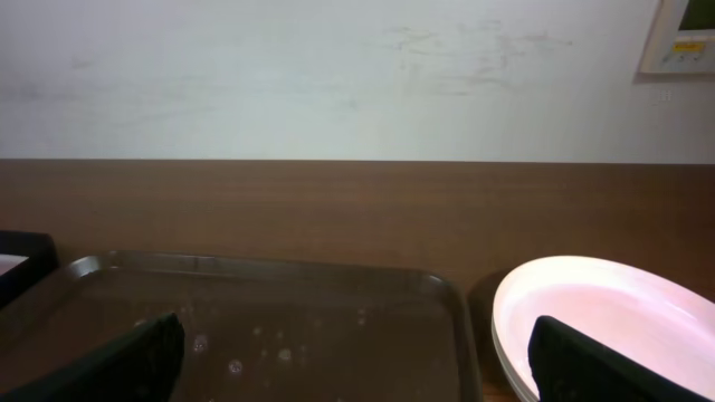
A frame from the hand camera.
Question: Tell me the sideways distance I'd have to cover to line up with the plate at <637, 312>.
Answer: Right: 0.247 m

Question: What's the along-axis gap between the gripper tips and the plate at <637, 312>?
Answer: Approx. 0.175 m

